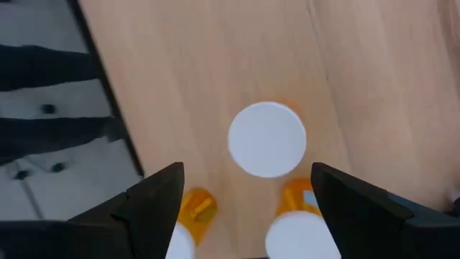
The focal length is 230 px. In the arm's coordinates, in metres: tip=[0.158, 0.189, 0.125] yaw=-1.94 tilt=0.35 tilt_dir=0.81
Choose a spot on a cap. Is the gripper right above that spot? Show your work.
Cap: at (267, 139)
Where the gripper would land: (262, 152)
Offset right in the image ≈ 0.003 m
Offset up in the image ≈ 0.009 m
Image right, in the arm's axes = (cos(yaw), sin(yaw)) = (cos(-1.94), sin(-1.94)) = (-0.361, -0.933)
Image up, in the arm's axes = (-sin(yaw), cos(yaw)) = (0.933, -0.361)
Move = offset right · image right + offset up · image up = 0.003 · (-0.361, -0.933) + 0.009 · (0.933, -0.361) = (0.007, -0.006) m
Goal = tip + move = (0.158, 0.189) + (0.007, -0.006) = (0.165, 0.183) m
Length of the move = √(0.007² + (-0.006)²) = 0.009 m
Lined up (within 0.02 m)? 0.009 < 0.02, so yes
